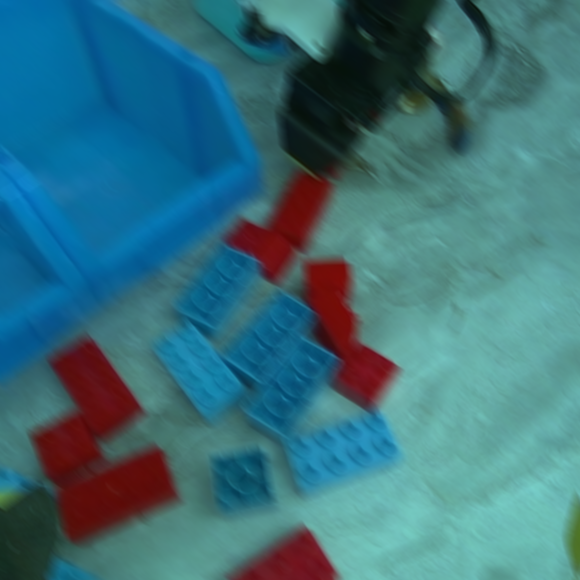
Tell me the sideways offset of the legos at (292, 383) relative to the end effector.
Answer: left: 9 millimeters
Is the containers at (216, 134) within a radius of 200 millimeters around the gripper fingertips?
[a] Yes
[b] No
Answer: b
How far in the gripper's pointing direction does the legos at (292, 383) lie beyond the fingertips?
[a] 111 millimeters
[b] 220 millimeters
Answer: b
